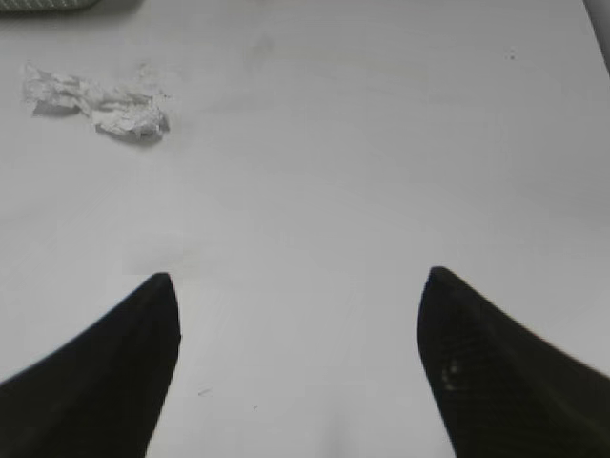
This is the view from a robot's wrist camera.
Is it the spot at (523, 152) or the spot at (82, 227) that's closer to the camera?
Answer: Closer: the spot at (82, 227)
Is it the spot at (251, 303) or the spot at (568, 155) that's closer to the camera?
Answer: Closer: the spot at (251, 303)
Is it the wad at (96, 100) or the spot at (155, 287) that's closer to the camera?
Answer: Closer: the spot at (155, 287)
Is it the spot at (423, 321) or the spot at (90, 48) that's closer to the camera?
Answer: Closer: the spot at (423, 321)
